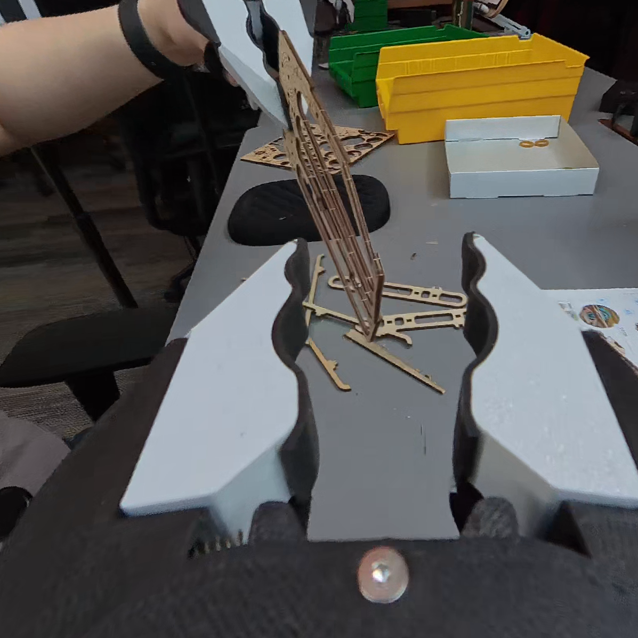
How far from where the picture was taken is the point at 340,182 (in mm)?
528

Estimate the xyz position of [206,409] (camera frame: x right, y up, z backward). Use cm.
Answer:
(-1.8, -1.5, -8.2)

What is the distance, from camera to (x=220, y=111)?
117.1cm

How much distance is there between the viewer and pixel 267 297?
107mm

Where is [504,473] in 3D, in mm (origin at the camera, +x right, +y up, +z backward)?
(30, -24, -67)

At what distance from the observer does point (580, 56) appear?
525 mm

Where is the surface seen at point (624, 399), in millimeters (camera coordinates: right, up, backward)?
(55, -14, -70)

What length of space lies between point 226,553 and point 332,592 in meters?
0.014

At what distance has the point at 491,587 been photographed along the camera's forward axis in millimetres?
50

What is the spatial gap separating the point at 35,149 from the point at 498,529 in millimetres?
961

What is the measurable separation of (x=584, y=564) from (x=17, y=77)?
19.84 inches

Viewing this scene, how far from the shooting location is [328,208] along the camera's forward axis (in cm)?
24.3

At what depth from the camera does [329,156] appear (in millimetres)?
593

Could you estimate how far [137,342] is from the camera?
559 millimetres

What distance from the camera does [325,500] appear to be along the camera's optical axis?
264mm
